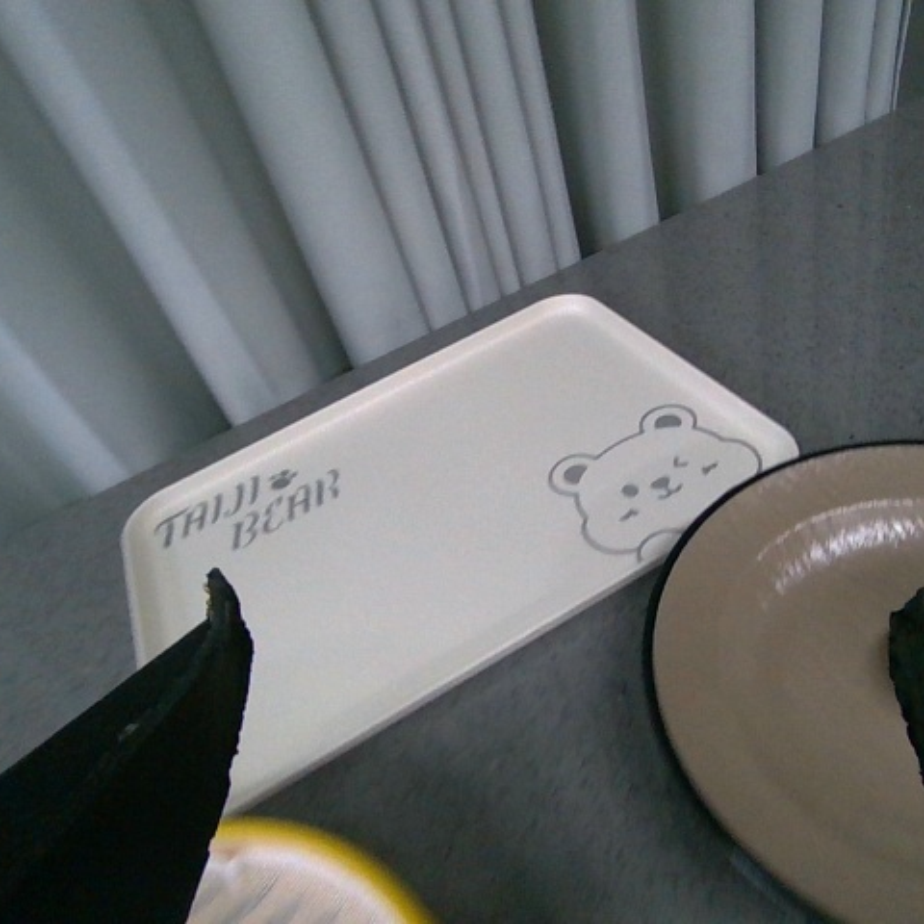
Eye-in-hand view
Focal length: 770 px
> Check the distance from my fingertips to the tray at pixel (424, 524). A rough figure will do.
15 inches
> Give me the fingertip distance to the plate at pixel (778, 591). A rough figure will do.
11 inches
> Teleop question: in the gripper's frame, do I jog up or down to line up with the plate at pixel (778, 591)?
down
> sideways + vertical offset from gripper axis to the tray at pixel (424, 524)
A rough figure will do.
left: 2 inches, down: 8 inches
